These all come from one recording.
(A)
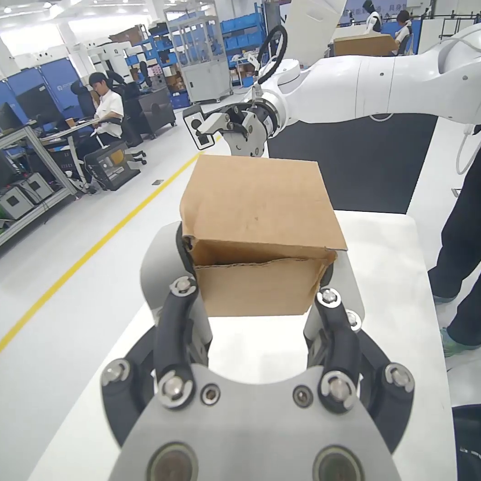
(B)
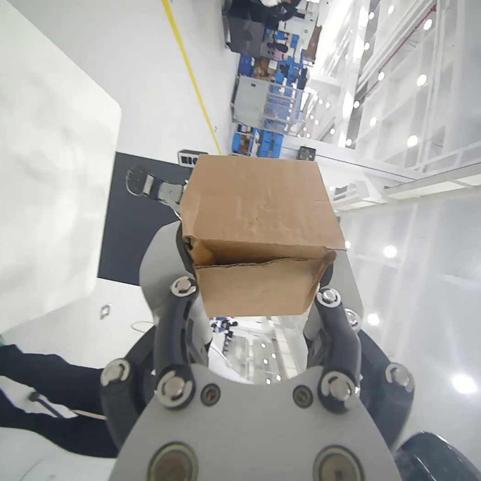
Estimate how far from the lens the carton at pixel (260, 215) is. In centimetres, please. 10.5 centimetres
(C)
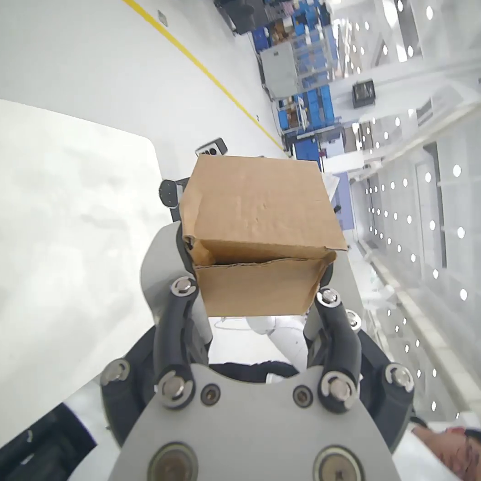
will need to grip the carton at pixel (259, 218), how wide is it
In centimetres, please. 7.4 centimetres
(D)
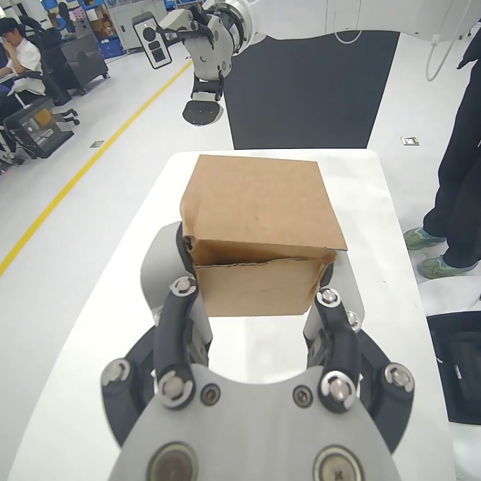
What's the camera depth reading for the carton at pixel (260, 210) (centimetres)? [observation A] 11.2 centimetres
